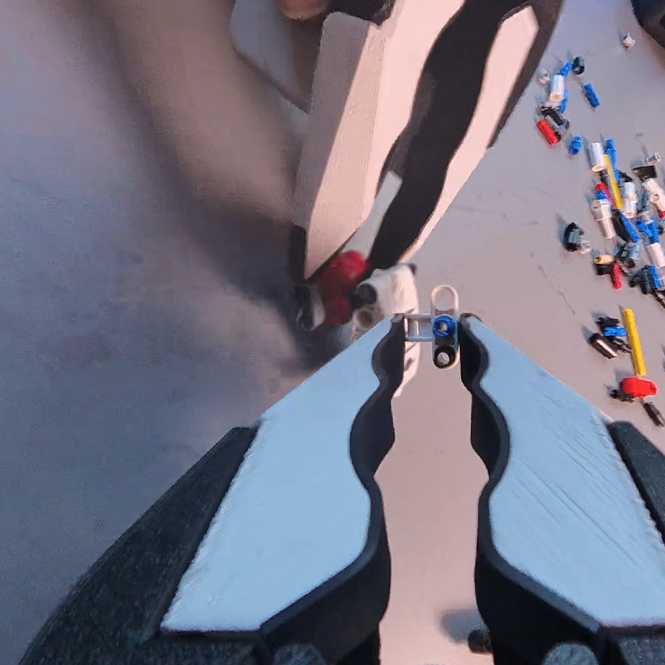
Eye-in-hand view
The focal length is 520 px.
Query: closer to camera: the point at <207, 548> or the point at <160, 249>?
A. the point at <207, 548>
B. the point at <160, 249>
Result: A
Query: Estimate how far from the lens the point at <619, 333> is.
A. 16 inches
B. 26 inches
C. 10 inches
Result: C
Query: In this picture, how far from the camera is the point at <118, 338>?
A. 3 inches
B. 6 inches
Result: B
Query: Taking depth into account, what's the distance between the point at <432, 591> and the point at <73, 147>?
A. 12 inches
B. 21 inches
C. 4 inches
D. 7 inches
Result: D
